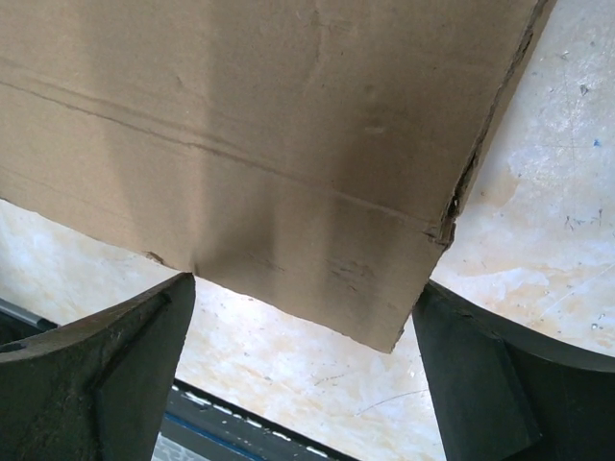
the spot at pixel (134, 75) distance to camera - 0.112 metres.
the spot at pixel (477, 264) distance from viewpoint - 0.186 metres.
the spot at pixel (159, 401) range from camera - 0.116 metres.
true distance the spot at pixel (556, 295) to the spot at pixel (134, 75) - 0.201 metres.
